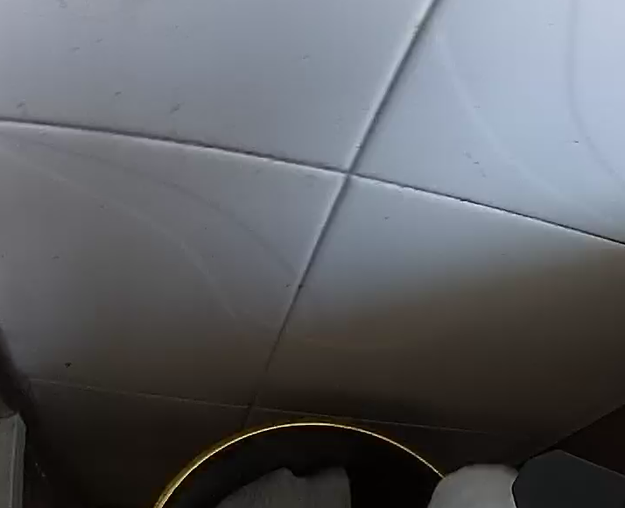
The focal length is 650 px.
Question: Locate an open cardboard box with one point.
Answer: I can't see the open cardboard box here.

Question: Need depth of point [244, 87] from the camera.
Answer: In camera coordinates, point [244, 87] has a depth of 206mm.

